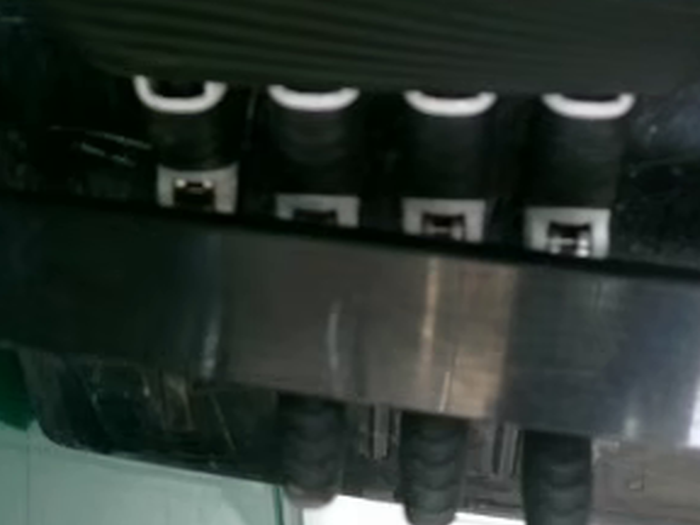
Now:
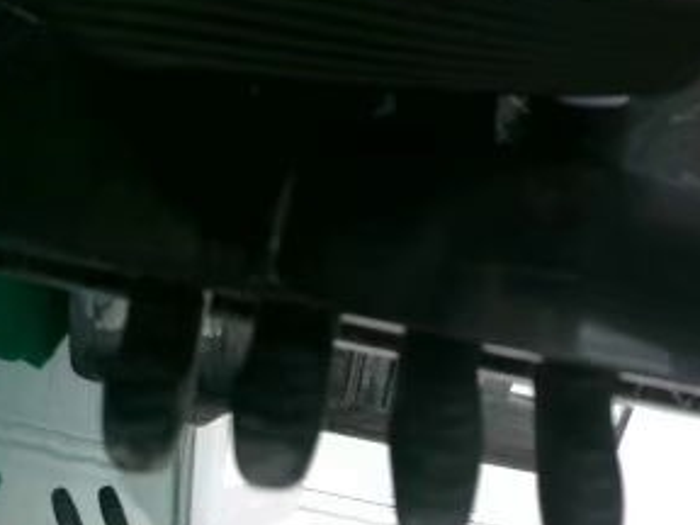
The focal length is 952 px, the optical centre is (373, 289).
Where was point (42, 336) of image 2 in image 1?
[10, 397]
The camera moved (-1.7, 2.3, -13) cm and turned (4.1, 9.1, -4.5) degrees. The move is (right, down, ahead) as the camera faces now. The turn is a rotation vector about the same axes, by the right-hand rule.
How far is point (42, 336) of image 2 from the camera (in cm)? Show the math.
Same point in image 1: (10, 397)
Lens distortion: too large to triangulate
Depth by eye ≈ 38.8 cm
